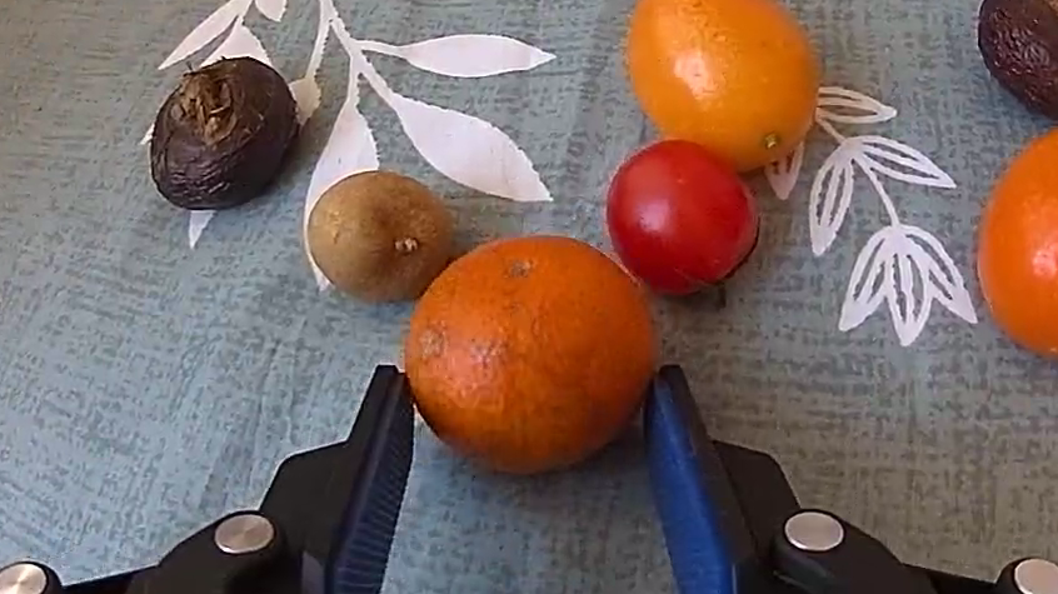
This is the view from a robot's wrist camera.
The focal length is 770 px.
> If the items were listed from top to bottom as they appear in the image, would the small orange at pixel (533, 334) come after the dark round fruit at pixel (1047, 40)?
yes
> Starting at the middle of the photo, does the path to the dark round fruit at pixel (1047, 40) head towards or away from the left border?
away from
> Where would the dark round fruit at pixel (1047, 40) land, top or bottom, once the image is given a quarter-turn clockwise?
bottom
> If a waterline drawn on the image rose steadily from its bottom edge, which of the dark round fruit at pixel (1047, 40) or the small orange at pixel (533, 334) would it reach first?
the small orange
